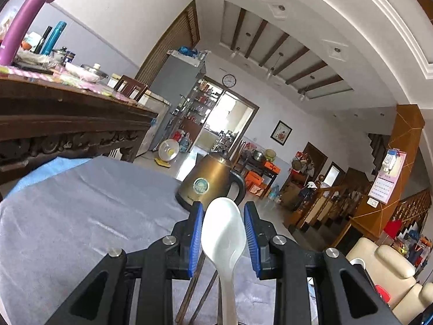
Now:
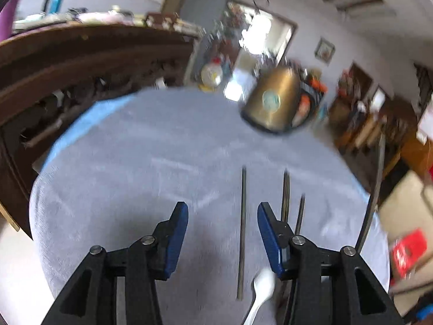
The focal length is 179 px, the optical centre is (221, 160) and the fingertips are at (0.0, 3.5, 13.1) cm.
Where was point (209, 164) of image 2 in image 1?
[134, 234]
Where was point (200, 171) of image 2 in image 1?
[125, 237]
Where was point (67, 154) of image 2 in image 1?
[28, 191]
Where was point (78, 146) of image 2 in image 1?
[38, 188]
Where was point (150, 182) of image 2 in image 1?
[85, 236]
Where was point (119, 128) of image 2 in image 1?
[70, 185]
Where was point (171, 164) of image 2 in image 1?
[103, 226]
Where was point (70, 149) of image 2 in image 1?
[31, 188]
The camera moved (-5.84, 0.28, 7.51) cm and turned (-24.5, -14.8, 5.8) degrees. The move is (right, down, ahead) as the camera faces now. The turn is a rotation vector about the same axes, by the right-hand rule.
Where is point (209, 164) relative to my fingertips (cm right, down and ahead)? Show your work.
In image 1: (134, 234)
Lens distortion: too large to triangulate
Estimated depth ≈ 30.9 cm
Right of the camera = (x − centre x) × depth / focal length = (209 − 221) × 30.9 / 179 = -2.1 cm
Down from the camera = (y − centre y) × depth / focal length = (164 − 160) × 30.9 / 179 = 0.7 cm
Offset = (right, down, depth) − fingertips = (-2.1, 0.7, 30.9) − (0.0, 3.5, 13.1) = (-2.1, -2.8, 17.8) cm
Between the fingers? no
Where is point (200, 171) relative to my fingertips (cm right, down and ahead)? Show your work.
In image 1: (125, 237)
Lens distortion: too large to triangulate
Estimated depth ≈ 28.8 cm
Right of the camera = (x − centre x) × depth / focal length = (200 − 221) × 28.8 / 179 = -3.4 cm
Down from the camera = (y − centre y) × depth / focal length = (171 − 160) × 28.8 / 179 = 1.8 cm
Offset = (right, down, depth) − fingertips = (-3.4, 1.8, 28.8) − (0.0, 3.5, 13.1) = (-3.4, -1.7, 15.7) cm
Between the fingers? no
